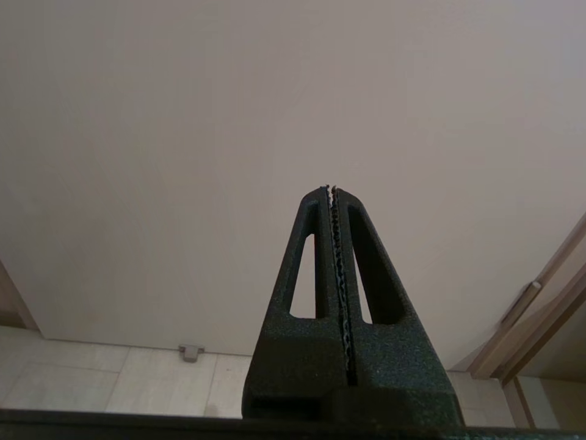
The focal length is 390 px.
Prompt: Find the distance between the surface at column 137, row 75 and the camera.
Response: 18.4 inches

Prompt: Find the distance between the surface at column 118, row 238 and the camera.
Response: 25.2 inches

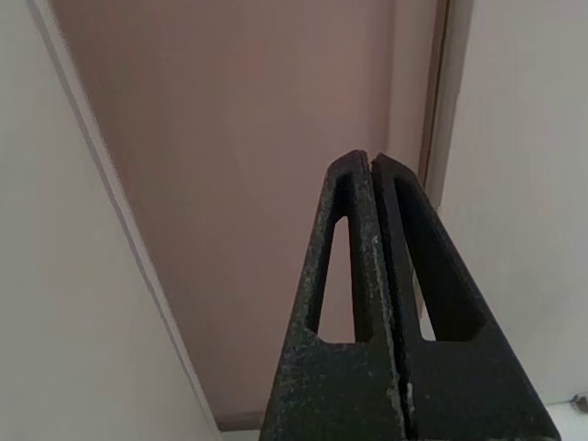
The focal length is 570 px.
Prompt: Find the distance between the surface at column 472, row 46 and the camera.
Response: 16.7 inches

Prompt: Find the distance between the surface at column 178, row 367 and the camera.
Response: 26.1 inches

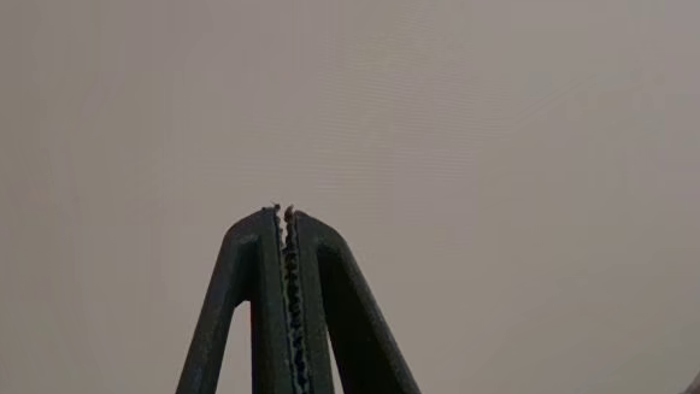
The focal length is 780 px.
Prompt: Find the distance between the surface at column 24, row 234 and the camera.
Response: 21.7 inches

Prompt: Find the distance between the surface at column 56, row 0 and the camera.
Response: 18.0 inches

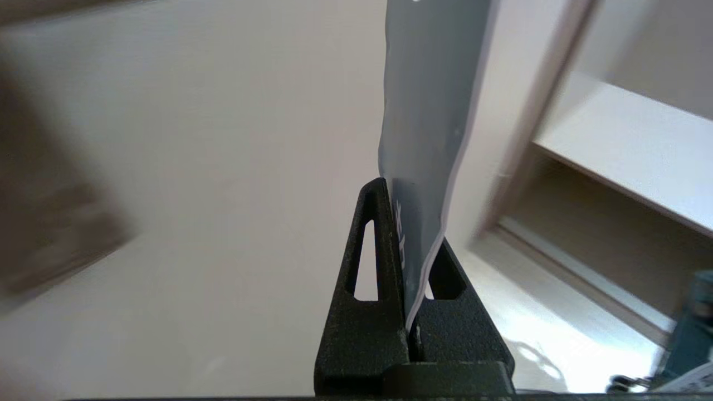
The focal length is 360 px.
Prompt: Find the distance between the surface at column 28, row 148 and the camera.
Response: 7.9 inches

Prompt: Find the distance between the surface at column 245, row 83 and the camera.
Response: 11.5 inches

